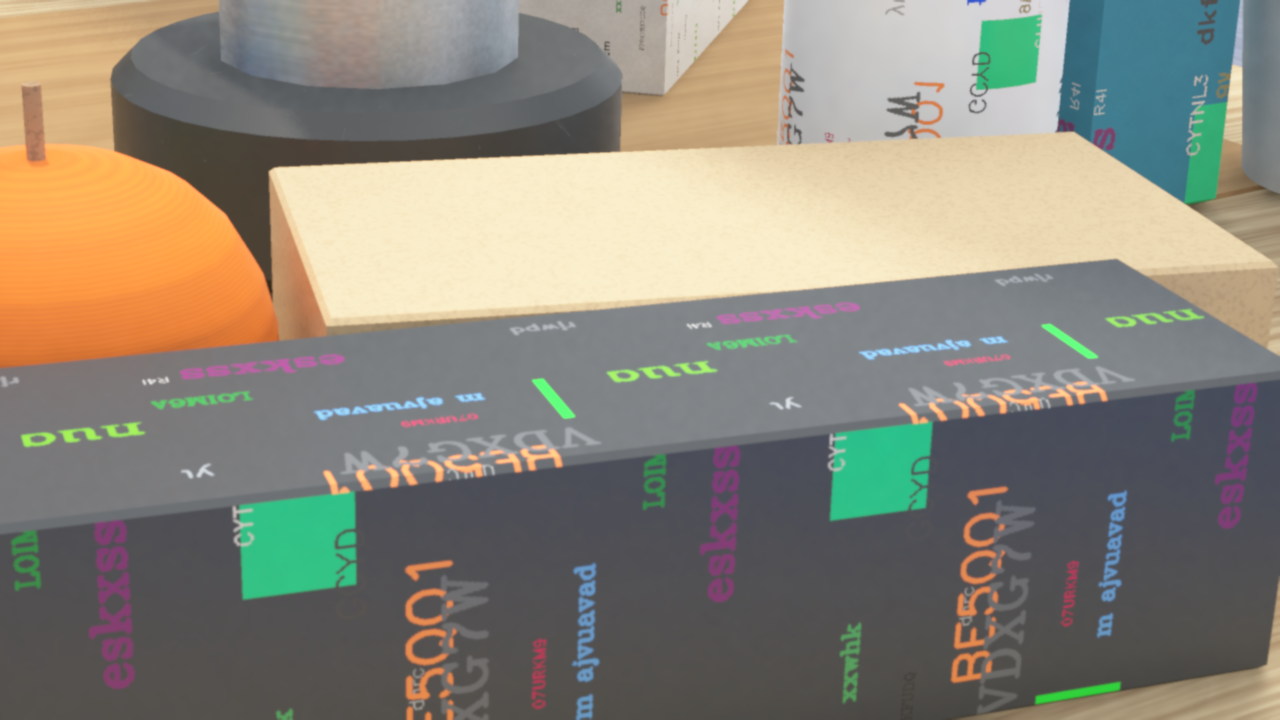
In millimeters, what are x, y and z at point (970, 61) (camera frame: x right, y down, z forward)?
(59, -53, 417)

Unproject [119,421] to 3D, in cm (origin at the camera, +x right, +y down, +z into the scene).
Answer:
(-5.9, 0.7, 26.5)

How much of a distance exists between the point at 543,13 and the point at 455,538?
0.32 m

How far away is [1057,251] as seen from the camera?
0.34m

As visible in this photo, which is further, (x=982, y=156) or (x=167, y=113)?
(x=167, y=113)

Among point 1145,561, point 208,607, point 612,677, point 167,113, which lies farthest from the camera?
point 167,113

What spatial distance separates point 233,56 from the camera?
1.444 feet

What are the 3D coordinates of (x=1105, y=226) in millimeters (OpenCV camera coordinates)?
(70, -20, 352)

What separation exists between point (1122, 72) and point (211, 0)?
28.2cm

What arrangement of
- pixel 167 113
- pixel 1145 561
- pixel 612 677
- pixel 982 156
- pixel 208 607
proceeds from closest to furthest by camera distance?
pixel 208 607, pixel 612 677, pixel 1145 561, pixel 982 156, pixel 167 113

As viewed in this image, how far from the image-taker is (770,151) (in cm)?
38.4

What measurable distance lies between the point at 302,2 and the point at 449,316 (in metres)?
0.13

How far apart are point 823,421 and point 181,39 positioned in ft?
0.76

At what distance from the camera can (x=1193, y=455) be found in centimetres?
28.9

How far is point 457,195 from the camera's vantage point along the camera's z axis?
1.172 ft

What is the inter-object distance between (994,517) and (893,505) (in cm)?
1.4

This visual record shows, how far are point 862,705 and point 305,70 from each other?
0.635 ft

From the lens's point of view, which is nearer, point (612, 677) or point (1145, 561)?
point (612, 677)

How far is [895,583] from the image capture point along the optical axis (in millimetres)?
281

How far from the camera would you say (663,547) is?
0.877ft

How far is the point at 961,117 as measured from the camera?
1.381 ft

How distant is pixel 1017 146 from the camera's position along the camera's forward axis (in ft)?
1.28

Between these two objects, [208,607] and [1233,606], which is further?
[1233,606]
